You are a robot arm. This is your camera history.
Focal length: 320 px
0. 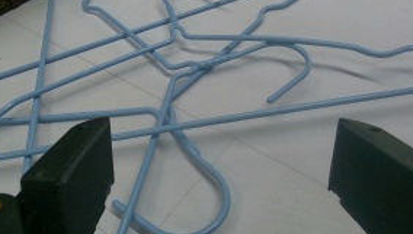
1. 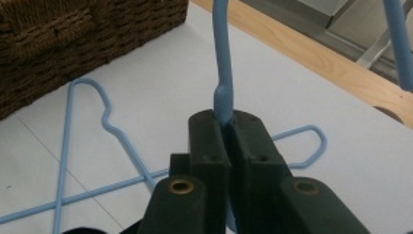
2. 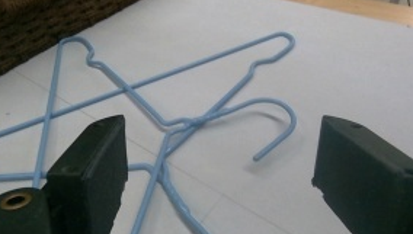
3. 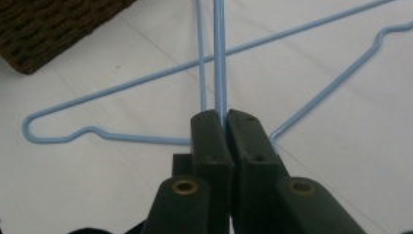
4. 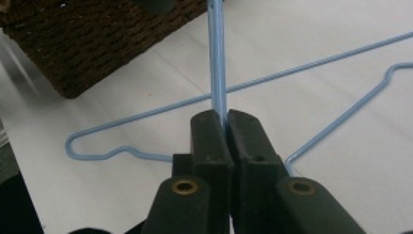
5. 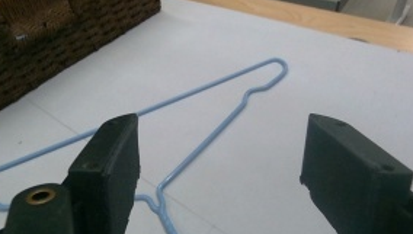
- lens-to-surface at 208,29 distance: 0.45 m
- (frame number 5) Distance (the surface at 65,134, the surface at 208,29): 0.24 m
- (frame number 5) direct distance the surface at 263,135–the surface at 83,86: 0.22 m
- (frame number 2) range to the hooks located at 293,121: 0.25 m
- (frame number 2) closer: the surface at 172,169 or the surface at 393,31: the surface at 172,169
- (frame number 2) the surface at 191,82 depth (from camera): 0.31 m
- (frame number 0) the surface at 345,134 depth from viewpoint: 0.09 m
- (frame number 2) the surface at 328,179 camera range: 0.10 m
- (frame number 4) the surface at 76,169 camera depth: 0.31 m
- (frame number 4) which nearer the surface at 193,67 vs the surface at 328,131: the surface at 328,131
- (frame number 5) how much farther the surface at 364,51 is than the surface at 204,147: 0.09 m
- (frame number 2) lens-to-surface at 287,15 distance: 0.40 m
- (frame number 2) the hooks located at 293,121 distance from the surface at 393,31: 0.20 m
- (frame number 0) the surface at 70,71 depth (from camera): 0.25 m
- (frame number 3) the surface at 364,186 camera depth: 0.21 m
